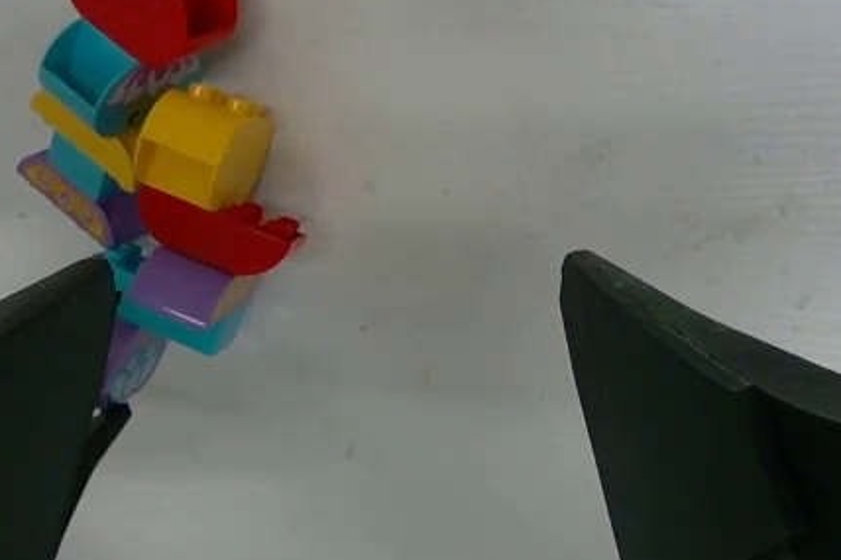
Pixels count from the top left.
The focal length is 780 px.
The fingertips would draw even with the small red lego at pixel [234, 242] after a forward move of 8.6 centimeters.
For alignment with the small red lego at pixel [234, 242], the direction of travel is left.
